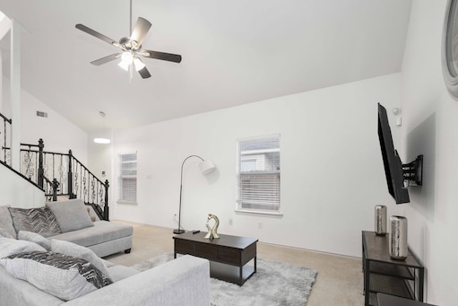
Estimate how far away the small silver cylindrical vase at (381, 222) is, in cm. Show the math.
Endpoints: (380, 204), (380, 235)
Real size ≈ 39.8 cm
Size in the image = 235 - 204 = 31 px
Focal length ≈ 240 px
Distance = focal length * real size / size in the image = 240 * 39.8 / 31 = 308.1 cm
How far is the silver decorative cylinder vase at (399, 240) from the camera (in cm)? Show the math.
Endpoints: (397, 215), (398, 260)
Real size ≈ 40.2 cm
Size in the image = sqrt((398 - 397)^2 + (260 - 215)^2) = 45 px
Distance = focal length * real size / size in the image = 240 * 40.2 / 45 = 214.4 cm
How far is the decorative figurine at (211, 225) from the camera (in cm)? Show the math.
Endpoints: (212, 213), (211, 239)
Real size ≈ 35.1 cm
Size in the image = sqrt((212 - 211)^2 + (239 - 213)^2) = 26 px
Distance = focal length * real size / size in the image = 240 * 35.1 / 26 = 324.0 cm
